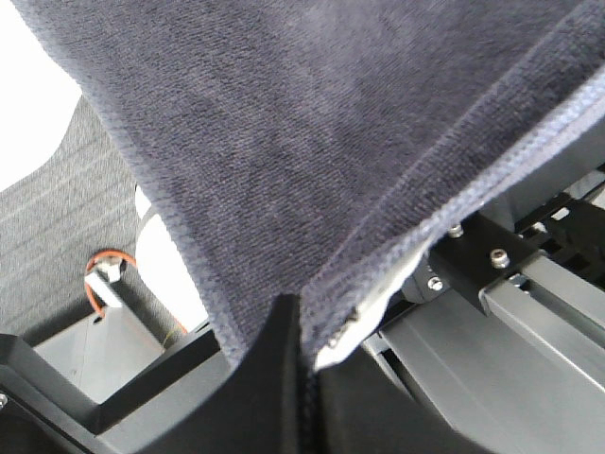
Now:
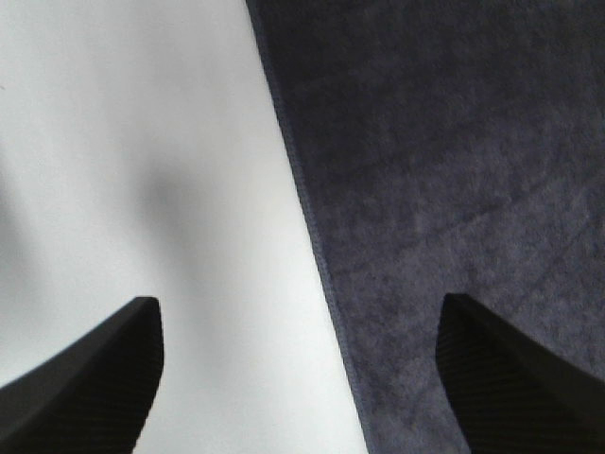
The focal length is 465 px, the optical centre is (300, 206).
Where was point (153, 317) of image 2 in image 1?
on the gripper
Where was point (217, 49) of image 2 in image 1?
out of view
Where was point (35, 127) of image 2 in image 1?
out of view
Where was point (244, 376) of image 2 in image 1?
out of view
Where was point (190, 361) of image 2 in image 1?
out of view
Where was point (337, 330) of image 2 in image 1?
out of view
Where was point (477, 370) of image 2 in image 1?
on the gripper
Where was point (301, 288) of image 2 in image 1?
out of view
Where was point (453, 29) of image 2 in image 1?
out of view
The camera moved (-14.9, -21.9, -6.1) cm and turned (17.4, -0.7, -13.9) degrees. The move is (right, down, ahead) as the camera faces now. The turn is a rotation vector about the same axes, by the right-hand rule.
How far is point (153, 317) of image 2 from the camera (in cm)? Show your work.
In image 1: it moves with the camera, so can't triangulate
Depth ≈ 11.2 cm
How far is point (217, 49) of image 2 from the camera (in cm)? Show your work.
In image 1: out of view, so can't triangulate
Depth ≈ 25.2 cm
